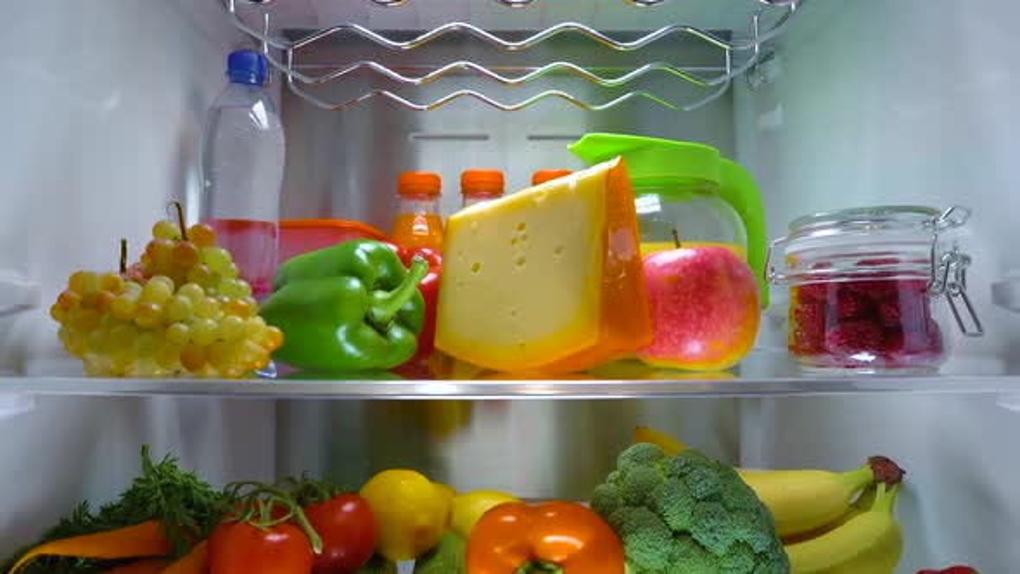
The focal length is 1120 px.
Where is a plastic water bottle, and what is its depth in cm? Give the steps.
Pixel: (244, 170)
Endpoints: (241, 51), (258, 299)
Span in the image = sqrt((258 - 241)^2 + (299 - 51)^2) = 249 px
Physical span ≈ 18.4 cm
Distance from the camera = focal length * physical span / span in the image = 1120 * 18.4 / 249 = 82.8 cm
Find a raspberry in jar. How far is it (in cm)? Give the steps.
Pixel: (873, 287)
Endpoints: (770, 280), (963, 280)
Span in the image = 963 - 770 = 193 px
Physical span ≈ 11.8 cm
Distance from the camera = focal length * physical span / span in the image = 1120 * 11.8 / 193 = 68.5 cm
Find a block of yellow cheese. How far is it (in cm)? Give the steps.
Pixel: (545, 277)
Endpoints: (436, 346), (637, 220)
Span in the image = sqrt((637 - 436)^2 + (346 - 220)^2) = 237 px
Physical span ≈ 14.6 cm
Distance from the camera = focal length * physical span / span in the image = 1120 * 14.6 / 237 = 69.0 cm
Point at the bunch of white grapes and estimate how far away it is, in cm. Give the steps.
Pixel: (166, 313)
Endpoints: (51, 315), (275, 327)
Span in the image = sqrt((275 - 51)^2 + (327 - 315)^2) = 224 px
Physical span ≈ 12.9 cm
Distance from the camera = focal length * physical span / span in the image = 1120 * 12.9 / 224 = 64.5 cm
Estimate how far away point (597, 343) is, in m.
0.663
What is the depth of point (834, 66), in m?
0.842
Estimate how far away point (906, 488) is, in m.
0.768
